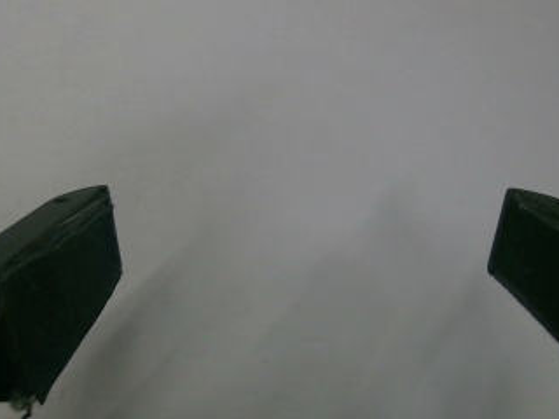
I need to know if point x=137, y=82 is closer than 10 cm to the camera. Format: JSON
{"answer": false}
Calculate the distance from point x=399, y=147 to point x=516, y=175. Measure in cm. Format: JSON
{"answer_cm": 4.7}
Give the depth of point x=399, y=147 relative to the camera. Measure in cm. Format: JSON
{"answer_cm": 14.9}
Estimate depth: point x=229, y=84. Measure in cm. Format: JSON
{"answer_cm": 15.8}
